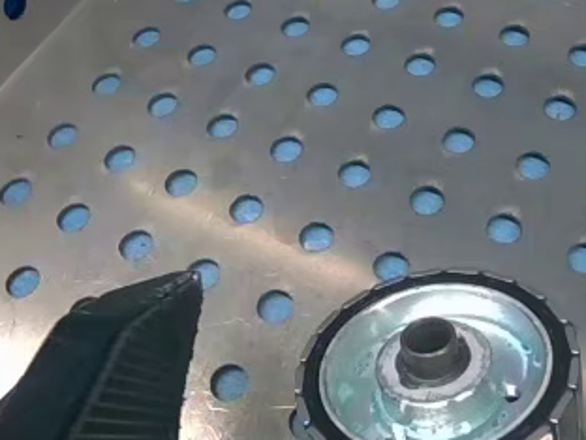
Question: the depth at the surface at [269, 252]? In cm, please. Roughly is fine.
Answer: 16 centimeters

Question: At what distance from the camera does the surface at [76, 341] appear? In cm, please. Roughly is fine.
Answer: 8 centimeters

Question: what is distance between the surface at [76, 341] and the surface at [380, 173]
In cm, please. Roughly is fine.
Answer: 10 centimeters

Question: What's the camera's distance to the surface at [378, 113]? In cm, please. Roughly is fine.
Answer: 17 centimeters

